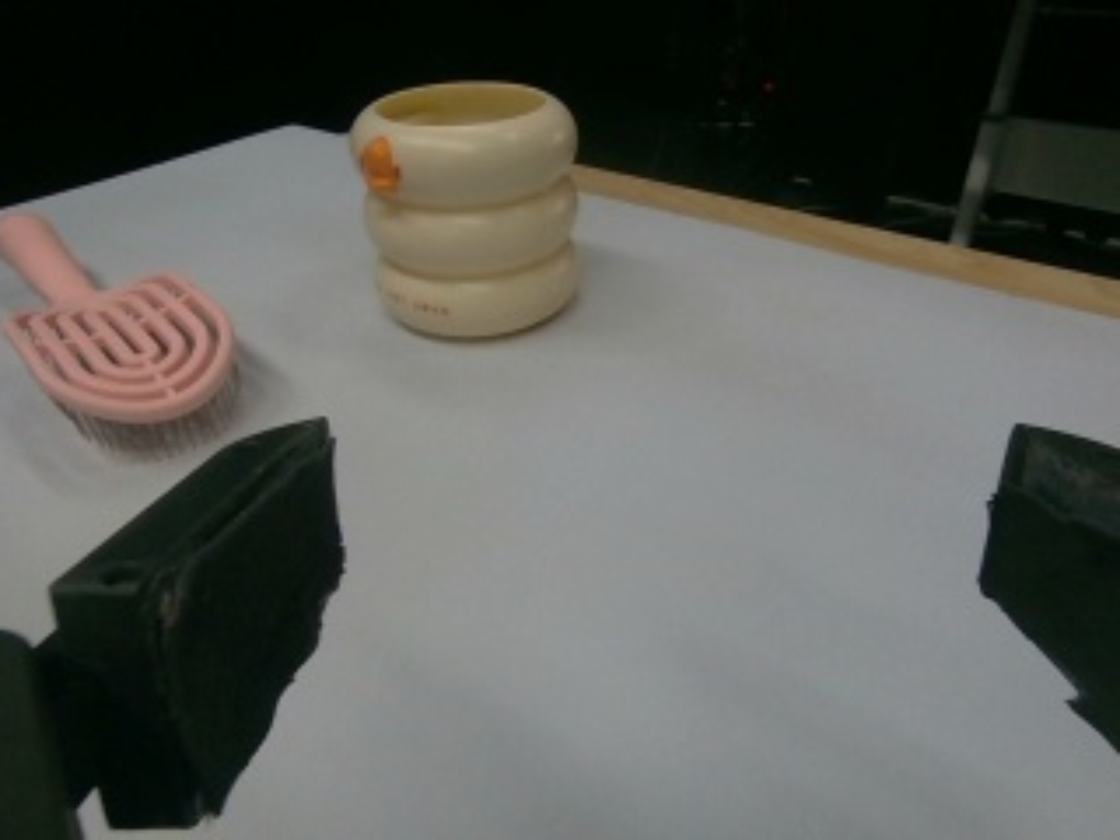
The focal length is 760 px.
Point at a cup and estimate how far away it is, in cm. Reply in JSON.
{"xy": [470, 208], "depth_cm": 32.3}
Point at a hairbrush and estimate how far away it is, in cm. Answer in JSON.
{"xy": [113, 330], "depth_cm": 31.6}
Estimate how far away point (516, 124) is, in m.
0.316
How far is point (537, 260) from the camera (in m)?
0.350
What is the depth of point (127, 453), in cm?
30.1
